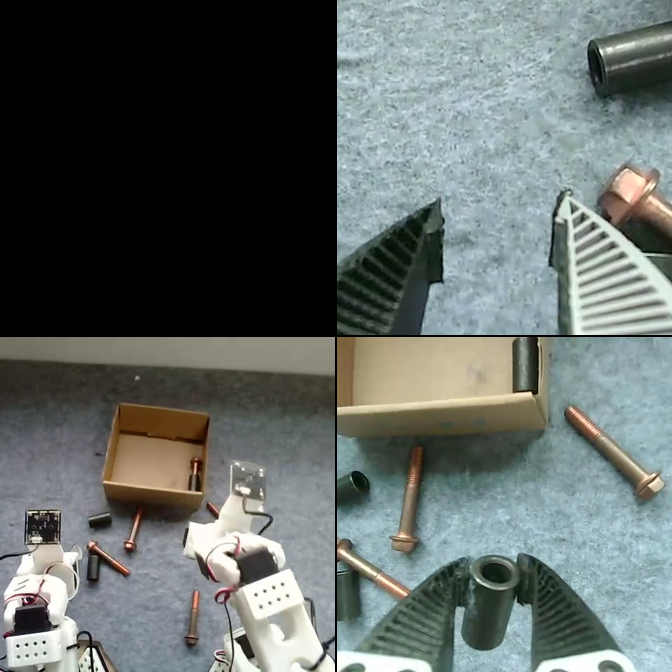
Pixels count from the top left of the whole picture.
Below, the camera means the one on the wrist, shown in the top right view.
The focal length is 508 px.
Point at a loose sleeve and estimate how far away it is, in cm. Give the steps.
Pixel: (653, 53)
Edges: (646, 26), (660, 82)
Span in pixels = √((660 - 646)² + (82 - 26)²) = 58 px
Real span ≈ 1.7 cm
Distance from the camera = focal length · real span / span in pixels = 508 · 1.7 / 58 = 14.9 cm
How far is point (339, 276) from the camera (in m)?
0.10
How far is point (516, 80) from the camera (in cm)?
16.7
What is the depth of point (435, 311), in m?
0.15
